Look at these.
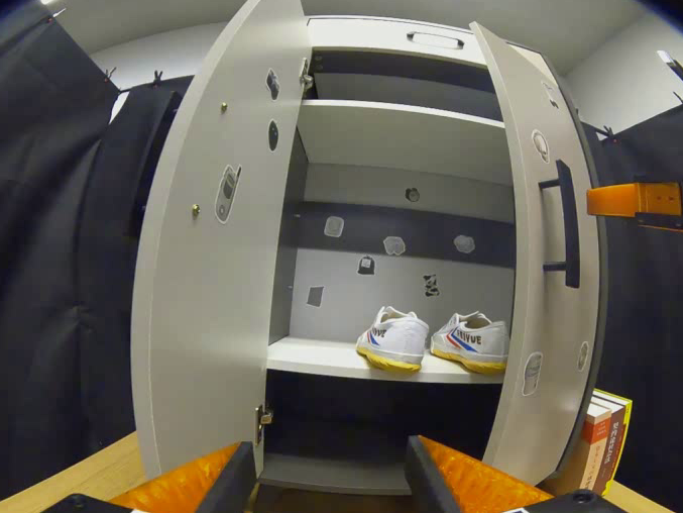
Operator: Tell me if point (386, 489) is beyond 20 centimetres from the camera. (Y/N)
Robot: Y.
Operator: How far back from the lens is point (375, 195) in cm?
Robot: 73.6 centimetres.
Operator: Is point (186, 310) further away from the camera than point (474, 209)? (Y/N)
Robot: N.
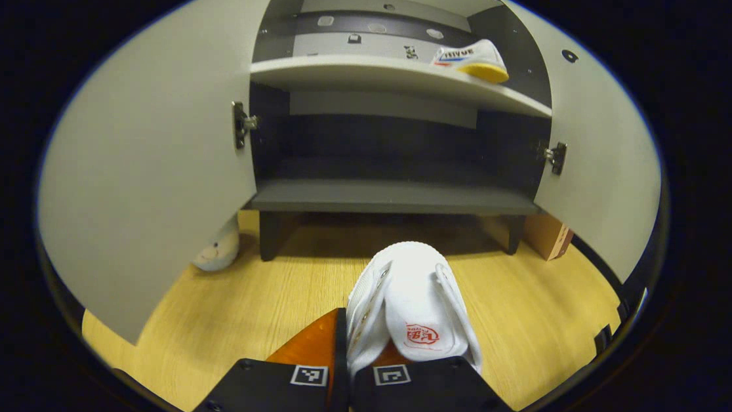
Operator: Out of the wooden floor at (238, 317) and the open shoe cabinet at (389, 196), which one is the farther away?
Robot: I think the open shoe cabinet.
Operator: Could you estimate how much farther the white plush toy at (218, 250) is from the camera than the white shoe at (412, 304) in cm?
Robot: I'd say 11.8 centimetres.
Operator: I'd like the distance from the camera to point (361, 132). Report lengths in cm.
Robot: Looks like 51.3 centimetres.
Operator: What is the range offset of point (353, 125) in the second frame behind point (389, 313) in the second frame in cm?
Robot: Just about 37.8 centimetres.
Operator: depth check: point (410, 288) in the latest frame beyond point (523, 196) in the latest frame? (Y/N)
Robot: N.
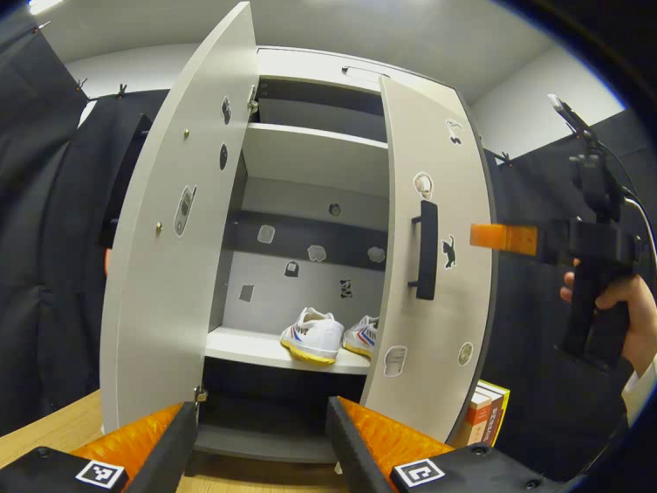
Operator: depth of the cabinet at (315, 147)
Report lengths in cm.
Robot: Somewhere near 56.8 centimetres.
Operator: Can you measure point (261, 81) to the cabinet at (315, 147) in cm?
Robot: About 23.3 centimetres apart.
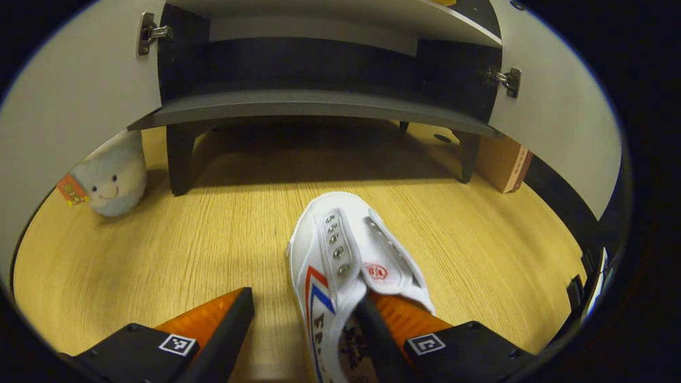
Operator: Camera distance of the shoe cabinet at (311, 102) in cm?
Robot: Its depth is about 22.1 centimetres.
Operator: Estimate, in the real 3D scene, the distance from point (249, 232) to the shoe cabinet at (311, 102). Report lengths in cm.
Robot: 17.7 centimetres or so.
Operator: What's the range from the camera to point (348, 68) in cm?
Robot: It's about 45.2 centimetres away.
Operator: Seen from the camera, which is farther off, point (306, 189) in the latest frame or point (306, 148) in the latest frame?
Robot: Looks like point (306, 148) in the latest frame.
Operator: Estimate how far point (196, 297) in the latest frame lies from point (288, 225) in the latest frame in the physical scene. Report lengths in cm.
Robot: About 13.1 centimetres.
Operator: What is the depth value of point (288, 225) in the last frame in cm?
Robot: Estimated at 23.0 centimetres.
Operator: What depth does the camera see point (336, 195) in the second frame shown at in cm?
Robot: Around 30.5 centimetres.
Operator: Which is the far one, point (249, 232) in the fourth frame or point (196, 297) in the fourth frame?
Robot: Point (249, 232) in the fourth frame is the farther one.
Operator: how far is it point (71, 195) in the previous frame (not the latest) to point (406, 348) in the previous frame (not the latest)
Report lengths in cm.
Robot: Close to 111.6 centimetres.
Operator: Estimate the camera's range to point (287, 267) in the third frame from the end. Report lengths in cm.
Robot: It's about 31.0 centimetres away.
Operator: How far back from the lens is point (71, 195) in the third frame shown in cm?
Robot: About 66.7 centimetres.
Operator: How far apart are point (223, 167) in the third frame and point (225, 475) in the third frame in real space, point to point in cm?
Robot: Around 65.5 centimetres.
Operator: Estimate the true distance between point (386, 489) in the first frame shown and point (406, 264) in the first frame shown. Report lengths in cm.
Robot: About 52.0 centimetres.
